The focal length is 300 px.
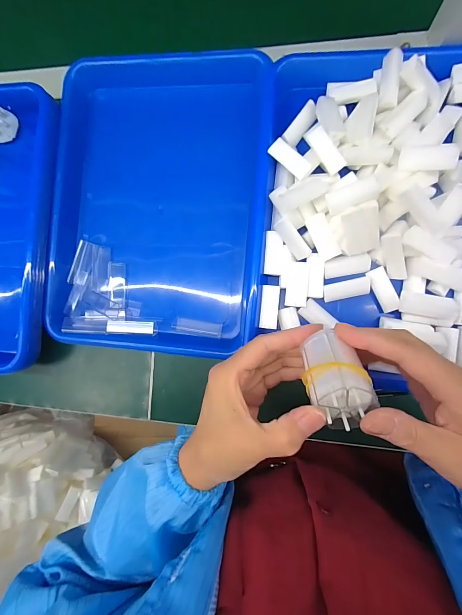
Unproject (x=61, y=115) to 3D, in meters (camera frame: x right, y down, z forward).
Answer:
(-0.198, -0.224, 0.346)

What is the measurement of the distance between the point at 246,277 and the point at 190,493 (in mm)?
210

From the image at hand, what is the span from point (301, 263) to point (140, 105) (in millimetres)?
279

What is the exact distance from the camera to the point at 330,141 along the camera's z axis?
289mm

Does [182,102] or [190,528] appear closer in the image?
[190,528]

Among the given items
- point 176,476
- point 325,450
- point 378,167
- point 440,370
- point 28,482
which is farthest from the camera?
point 28,482

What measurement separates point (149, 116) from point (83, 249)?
0.183 metres

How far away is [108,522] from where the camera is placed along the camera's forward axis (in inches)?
9.74

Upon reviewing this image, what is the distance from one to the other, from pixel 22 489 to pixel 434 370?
0.529 metres

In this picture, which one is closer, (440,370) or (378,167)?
(440,370)

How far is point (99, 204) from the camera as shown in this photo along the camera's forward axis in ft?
1.218

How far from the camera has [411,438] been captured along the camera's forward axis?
182 millimetres

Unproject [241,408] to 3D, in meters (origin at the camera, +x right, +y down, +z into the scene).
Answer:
(0.008, 0.072, 0.213)

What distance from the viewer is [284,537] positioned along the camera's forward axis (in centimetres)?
20.6

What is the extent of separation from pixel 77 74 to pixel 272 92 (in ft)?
0.750

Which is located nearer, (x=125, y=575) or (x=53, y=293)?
(x=125, y=575)

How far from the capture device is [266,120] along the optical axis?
313 mm

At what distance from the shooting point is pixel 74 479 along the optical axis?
1.518 feet

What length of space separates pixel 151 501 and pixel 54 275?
267mm

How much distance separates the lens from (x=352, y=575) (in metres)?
0.192

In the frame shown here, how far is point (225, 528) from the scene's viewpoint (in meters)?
0.223

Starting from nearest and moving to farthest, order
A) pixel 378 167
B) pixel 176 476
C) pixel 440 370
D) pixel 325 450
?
1. pixel 440 370
2. pixel 176 476
3. pixel 378 167
4. pixel 325 450

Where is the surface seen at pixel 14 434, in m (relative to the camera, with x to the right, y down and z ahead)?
(-0.378, 0.223, 0.520)
